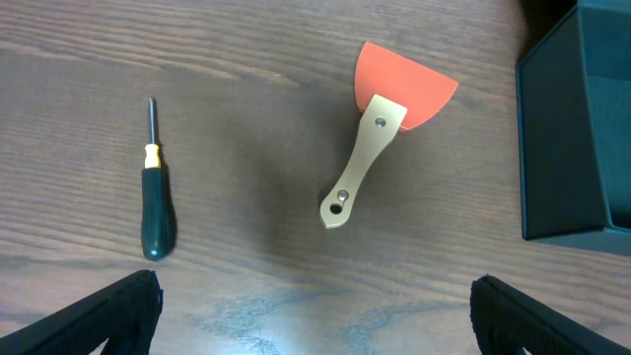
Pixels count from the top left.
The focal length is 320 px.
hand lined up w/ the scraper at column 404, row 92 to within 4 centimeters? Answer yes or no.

No

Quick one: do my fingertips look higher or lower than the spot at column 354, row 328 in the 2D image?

In the 2D image, the fingertips appear higher than the spot at column 354, row 328.

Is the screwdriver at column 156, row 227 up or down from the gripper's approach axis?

It's down in the gripper's frame.

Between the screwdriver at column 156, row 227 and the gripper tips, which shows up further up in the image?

The screwdriver at column 156, row 227 is further up in the image.

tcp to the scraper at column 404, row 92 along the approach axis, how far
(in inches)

9.3 inches from the fingertips.

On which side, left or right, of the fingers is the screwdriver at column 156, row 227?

Going by the photo, left.

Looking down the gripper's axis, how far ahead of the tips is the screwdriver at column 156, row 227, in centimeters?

13.9 centimeters more.

